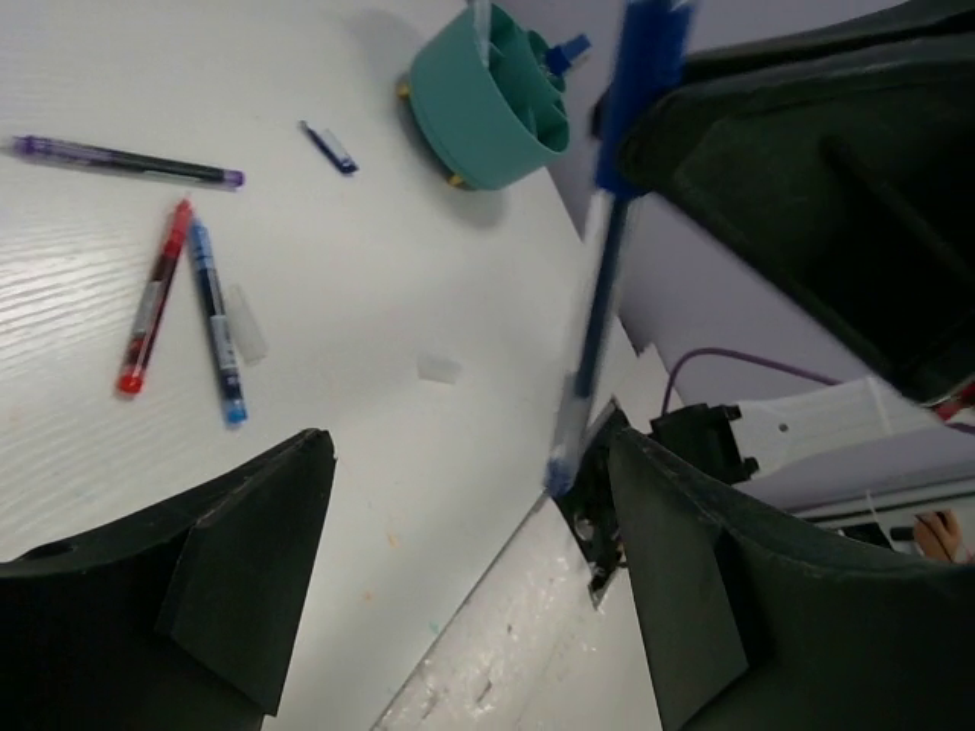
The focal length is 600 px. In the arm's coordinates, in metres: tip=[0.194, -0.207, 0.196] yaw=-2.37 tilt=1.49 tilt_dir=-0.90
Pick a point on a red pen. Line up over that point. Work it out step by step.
Red pen: pixel (147, 323)
Spot straight below the gripper: (150, 564)
Gap right in the image ≈ -0.036 m
Gap up in the image ≈ 0.106 m
Image right, in the arm's axes = (cos(yaw), sin(yaw)) = (cos(-2.37), sin(-2.37)) = (-0.717, -0.697)
Image up, in the arm's axes = (-sin(yaw), cos(yaw)) = (0.697, -0.717)
Move = gap right × image right + gap up × image up = -0.036 × (-0.717, -0.697) + 0.106 × (0.697, -0.717) = (0.100, -0.051) m
New position = tip + move = (0.194, -0.207) + (0.100, -0.051) = (0.294, -0.258) m
Length of the move = √(0.100² + (-0.051)²) = 0.112 m
Lined up before the move (within 0.02 m)? 0.112 ≥ 0.02, so no
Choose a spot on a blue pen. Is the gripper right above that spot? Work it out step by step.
Blue pen: pixel (229, 376)
Spot straight below the gripper: (150, 564)
Gap right in the image ≈ 0.009 m
Gap up in the image ≈ 0.097 m
Image right, in the arm's axes = (cos(yaw), sin(yaw)) = (cos(-2.37), sin(-2.37)) = (-0.717, -0.697)
Image up, in the arm's axes = (-sin(yaw), cos(yaw)) = (0.697, -0.717)
Move = gap right × image right + gap up × image up = 0.009 × (-0.717, -0.697) + 0.097 × (0.697, -0.717) = (0.061, -0.076) m
New position = tip + move = (0.194, -0.207) + (0.061, -0.076) = (0.255, -0.283) m
Length of the move = √(0.061² + (-0.076)²) = 0.097 m
Lined up (within 0.02 m)? 0.097 ≥ 0.02, so no
